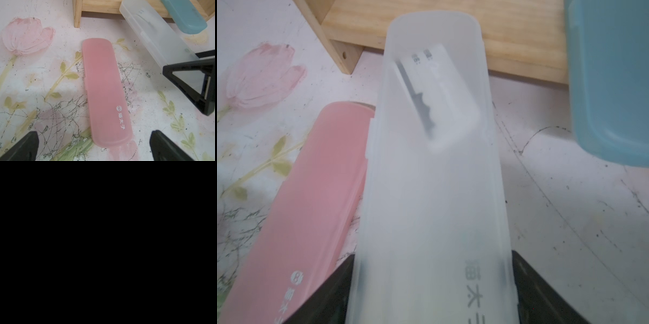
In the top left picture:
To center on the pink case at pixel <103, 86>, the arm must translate right.
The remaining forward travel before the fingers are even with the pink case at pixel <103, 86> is 14 cm.
